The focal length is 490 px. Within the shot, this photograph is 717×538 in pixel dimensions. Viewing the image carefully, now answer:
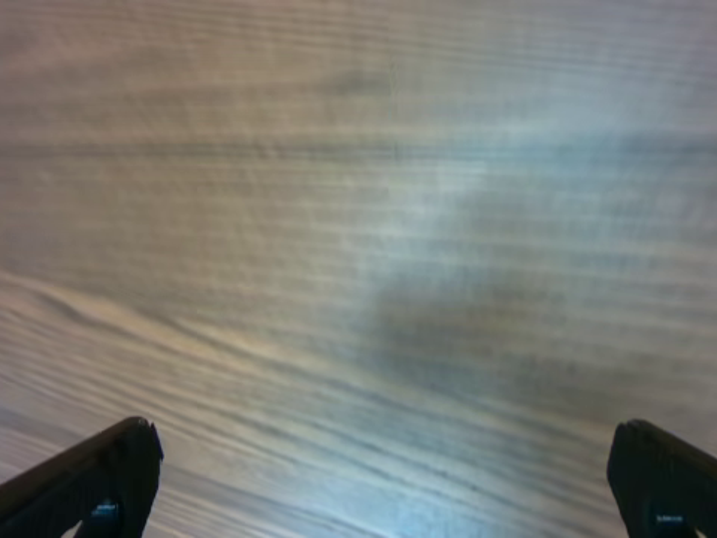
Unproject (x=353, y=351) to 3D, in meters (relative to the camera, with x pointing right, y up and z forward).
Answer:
(-0.002, -0.036, 0.209)

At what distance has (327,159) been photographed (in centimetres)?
20.7

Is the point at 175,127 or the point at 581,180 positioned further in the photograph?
the point at 175,127

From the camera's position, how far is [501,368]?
0.193m

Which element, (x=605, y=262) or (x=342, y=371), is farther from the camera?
(x=342, y=371)

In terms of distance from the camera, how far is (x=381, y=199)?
0.202 m

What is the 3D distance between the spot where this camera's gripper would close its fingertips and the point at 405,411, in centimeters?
11.4

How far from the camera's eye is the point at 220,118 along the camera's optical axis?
0.219 metres

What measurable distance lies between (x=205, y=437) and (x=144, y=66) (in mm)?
175

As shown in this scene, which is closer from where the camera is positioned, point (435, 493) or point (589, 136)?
point (589, 136)

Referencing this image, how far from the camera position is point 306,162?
8.25 inches

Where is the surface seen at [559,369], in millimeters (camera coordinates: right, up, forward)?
(79, -40, 186)

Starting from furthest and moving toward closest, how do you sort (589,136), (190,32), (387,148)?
(190,32) > (387,148) > (589,136)

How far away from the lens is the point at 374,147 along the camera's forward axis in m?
0.201

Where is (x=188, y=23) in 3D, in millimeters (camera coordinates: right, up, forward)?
(-76, 111, 221)

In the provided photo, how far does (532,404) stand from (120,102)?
22.9cm

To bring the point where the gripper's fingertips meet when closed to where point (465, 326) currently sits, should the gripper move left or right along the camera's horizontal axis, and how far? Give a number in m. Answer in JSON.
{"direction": "right", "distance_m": 0.039}

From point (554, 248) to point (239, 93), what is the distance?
0.491ft

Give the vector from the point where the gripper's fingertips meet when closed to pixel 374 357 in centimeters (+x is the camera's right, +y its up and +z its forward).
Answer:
(0.2, -0.3, 11.2)

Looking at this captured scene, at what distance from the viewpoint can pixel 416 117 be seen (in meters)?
0.195

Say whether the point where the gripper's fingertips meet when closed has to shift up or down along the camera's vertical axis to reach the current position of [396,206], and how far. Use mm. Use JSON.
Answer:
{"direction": "up", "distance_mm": 60}

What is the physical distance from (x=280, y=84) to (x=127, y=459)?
168 mm

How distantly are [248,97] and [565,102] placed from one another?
0.434 feet

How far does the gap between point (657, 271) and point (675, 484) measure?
0.124 m

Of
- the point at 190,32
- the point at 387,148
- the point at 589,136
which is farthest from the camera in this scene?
the point at 190,32

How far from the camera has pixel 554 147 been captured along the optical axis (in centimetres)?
18.2

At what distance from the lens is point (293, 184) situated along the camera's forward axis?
21.2cm
